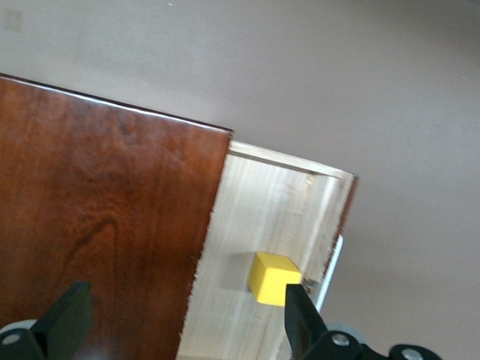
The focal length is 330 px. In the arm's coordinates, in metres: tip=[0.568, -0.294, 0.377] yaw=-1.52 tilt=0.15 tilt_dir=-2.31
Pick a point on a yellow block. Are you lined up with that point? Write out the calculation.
Yellow block: at (274, 272)
Going straight down, the gripper lands at: (181, 195)
Error right in the image ≈ 0.111 m
Error up in the image ≈ -0.118 m
Image right, in the arm's axes = (cos(yaw), sin(yaw)) = (cos(-1.52), sin(-1.52)) = (0.051, -0.999)
Image up, in the arm's axes = (-sin(yaw), cos(yaw)) = (0.999, 0.051)
Move = error right · image right + error up · image up = 0.111 · (0.051, -0.999) + (-0.118) · (0.999, 0.051) = (-0.112, -0.117) m
Goal = tip + move = (0.568, -0.294) + (-0.112, -0.117) = (0.456, -0.411) m
Length of the move = √((-0.112)² + (-0.117)²) = 0.162 m
Lined up (within 0.02 m)? 0.162 ≥ 0.02, so no
